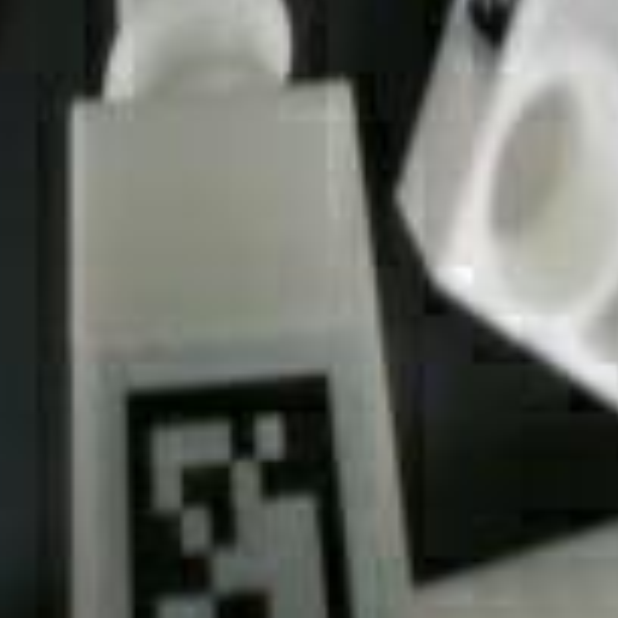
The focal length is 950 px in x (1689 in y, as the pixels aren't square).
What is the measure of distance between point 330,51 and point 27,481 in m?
0.085

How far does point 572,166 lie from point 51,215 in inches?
4.15

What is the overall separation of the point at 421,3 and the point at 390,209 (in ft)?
0.082

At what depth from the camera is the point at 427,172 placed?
0.193 meters

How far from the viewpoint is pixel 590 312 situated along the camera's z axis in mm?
185

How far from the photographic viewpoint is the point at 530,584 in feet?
0.732

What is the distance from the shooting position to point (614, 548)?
0.225m

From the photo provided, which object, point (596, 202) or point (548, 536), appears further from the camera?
point (548, 536)

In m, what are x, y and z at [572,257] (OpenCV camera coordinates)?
(0.050, -0.005, 0.191)

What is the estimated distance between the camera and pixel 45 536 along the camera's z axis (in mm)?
211

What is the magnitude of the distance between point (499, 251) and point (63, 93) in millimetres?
89

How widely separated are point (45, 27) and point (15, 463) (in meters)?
0.056

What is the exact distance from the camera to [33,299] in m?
0.199

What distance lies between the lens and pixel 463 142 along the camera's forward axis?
180mm

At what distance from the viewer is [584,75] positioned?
6.91 inches

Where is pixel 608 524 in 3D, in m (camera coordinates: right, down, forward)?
(0.069, 0.028, 0.233)

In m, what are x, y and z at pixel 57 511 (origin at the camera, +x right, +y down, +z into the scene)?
(-0.056, 0.026, 0.210)

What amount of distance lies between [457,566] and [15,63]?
0.392 feet

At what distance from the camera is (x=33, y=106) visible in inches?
7.50
